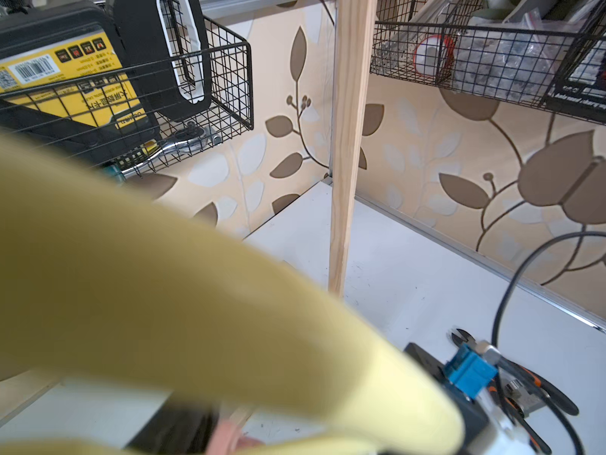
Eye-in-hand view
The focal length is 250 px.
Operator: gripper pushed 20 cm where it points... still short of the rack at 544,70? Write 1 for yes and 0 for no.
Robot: 1
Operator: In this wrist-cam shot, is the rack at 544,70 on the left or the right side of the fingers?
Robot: right
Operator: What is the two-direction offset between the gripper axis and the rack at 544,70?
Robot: right by 26.1 cm / up by 10.5 cm
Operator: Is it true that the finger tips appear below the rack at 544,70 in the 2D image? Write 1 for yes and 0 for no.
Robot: 1
